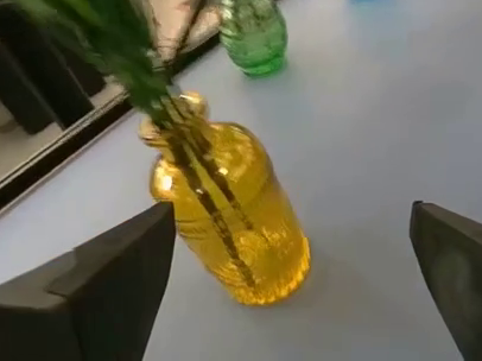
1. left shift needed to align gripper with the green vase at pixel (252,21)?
yep
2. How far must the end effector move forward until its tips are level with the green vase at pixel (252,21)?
322 mm
